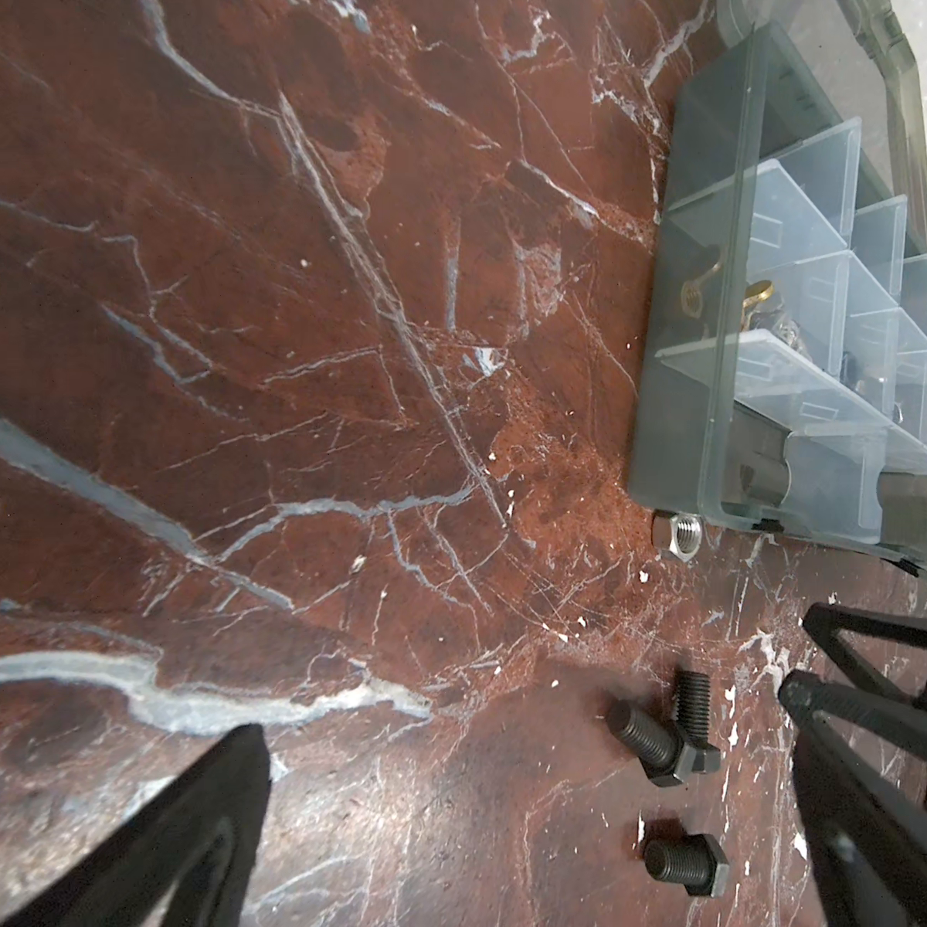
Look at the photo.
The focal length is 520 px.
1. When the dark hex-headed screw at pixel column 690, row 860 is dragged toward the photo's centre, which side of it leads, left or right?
left
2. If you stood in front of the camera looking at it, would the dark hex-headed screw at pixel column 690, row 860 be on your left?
yes
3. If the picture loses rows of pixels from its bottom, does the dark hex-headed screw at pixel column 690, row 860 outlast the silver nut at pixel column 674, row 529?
no
